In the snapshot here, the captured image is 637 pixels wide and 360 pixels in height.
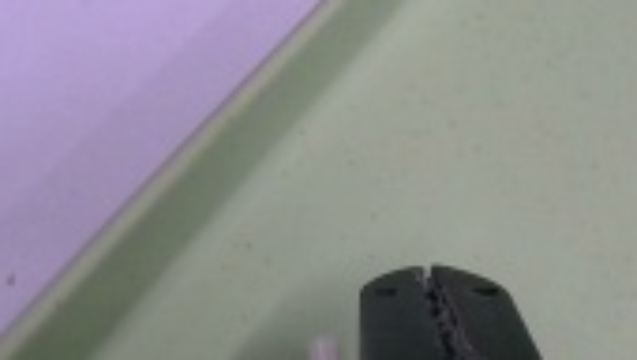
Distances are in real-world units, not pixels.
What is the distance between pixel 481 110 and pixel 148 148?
0.060 m

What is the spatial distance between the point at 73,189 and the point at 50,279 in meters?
0.016

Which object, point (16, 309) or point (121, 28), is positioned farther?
point (121, 28)

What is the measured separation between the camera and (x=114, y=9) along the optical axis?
0.511ft

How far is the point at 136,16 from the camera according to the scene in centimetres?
15.5

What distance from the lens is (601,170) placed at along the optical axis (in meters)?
0.146

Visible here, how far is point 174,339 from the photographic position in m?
0.121

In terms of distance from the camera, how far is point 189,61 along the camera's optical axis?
0.150 metres

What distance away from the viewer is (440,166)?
143mm

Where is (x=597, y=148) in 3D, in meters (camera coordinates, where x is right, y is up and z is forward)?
(0.051, 0.006, 0.149)

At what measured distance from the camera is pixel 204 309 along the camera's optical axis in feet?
0.406

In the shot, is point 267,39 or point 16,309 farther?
point 267,39

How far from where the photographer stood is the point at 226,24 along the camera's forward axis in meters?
0.156

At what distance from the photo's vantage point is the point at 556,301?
131 mm

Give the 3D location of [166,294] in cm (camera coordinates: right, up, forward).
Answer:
(-2.3, -1.8, 12.4)

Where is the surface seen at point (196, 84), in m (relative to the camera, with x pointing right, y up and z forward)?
(-0.021, 0.016, 0.147)

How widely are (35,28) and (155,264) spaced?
54 mm

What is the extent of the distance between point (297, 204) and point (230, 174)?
0.012 meters
